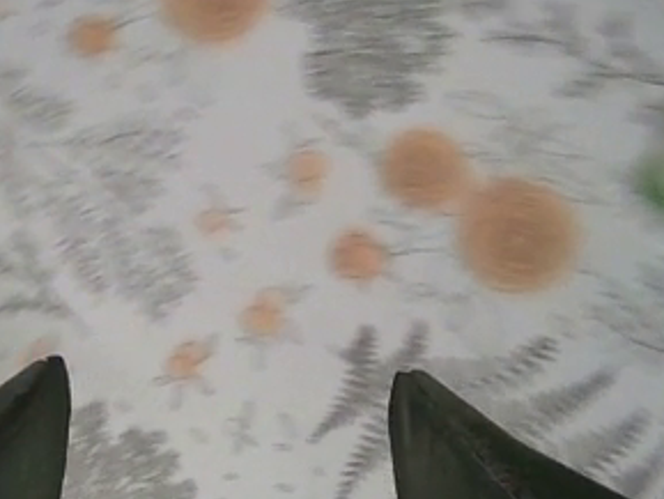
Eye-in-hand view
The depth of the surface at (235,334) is 34.5 centimeters.
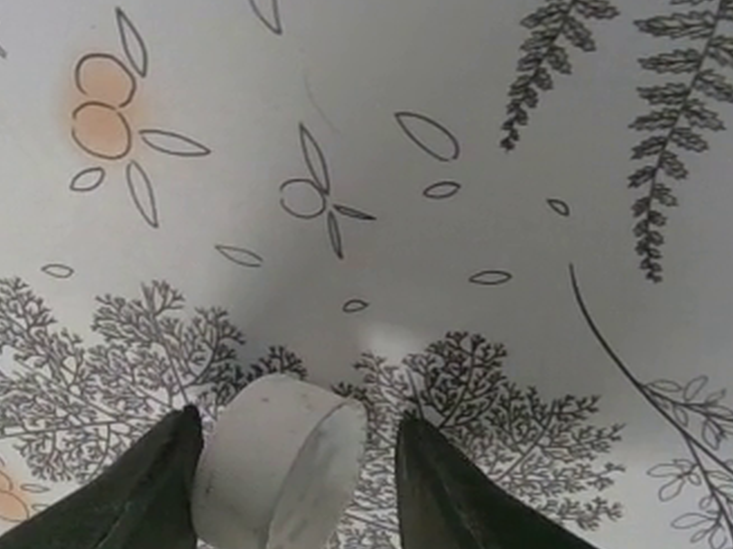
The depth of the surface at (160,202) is 13.4 centimeters.
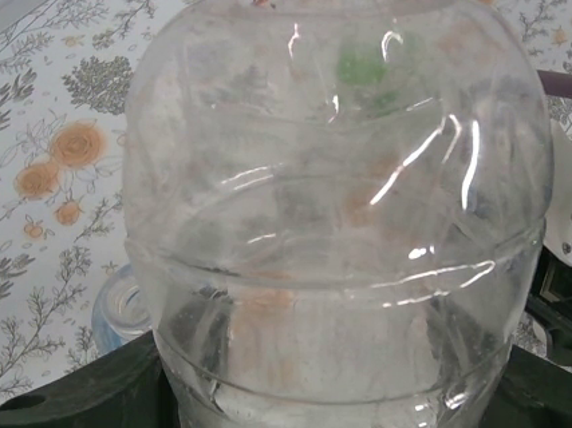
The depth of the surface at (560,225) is 27.0 centimeters.
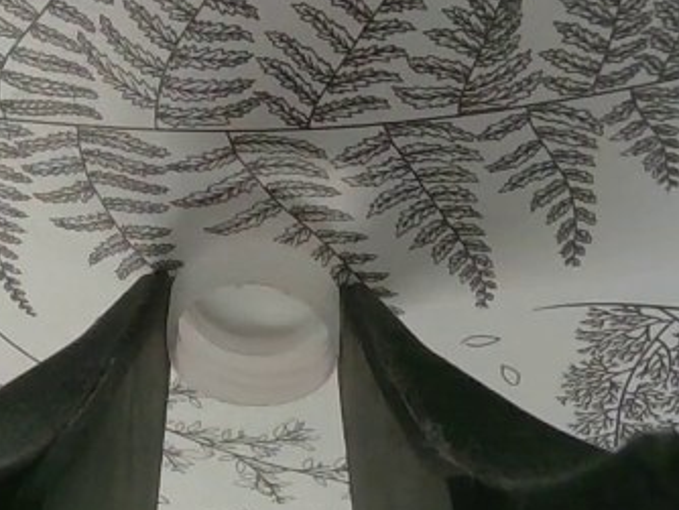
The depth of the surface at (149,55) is 11.6 centimeters.
